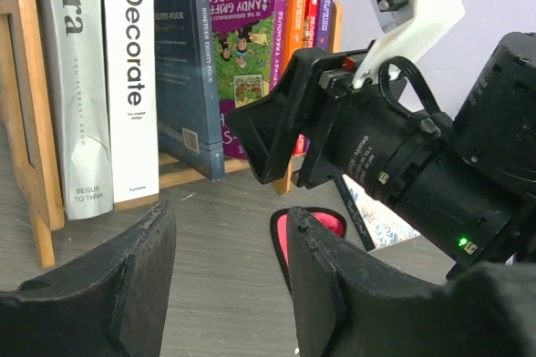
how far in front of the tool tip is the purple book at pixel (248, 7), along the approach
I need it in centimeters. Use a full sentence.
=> The approach depth from the fingertips to the purple book at pixel (248, 7) is about 32.0 centimeters.
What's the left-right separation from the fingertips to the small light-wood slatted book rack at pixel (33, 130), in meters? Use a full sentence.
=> With respect to the gripper tips, the lateral displacement of the small light-wood slatted book rack at pixel (33, 130) is 0.151 meters to the left.
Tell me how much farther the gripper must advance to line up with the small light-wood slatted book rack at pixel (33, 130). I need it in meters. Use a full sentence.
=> The fingertips would draw level with the small light-wood slatted book rack at pixel (33, 130) after a forward move of 0.130 meters.
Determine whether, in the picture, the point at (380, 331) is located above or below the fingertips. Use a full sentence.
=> The point at (380, 331) appears below the fingertips in the picture.
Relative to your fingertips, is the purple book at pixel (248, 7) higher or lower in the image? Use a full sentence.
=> The purple book at pixel (248, 7) is higher in the image.
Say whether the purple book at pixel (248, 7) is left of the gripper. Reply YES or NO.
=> NO
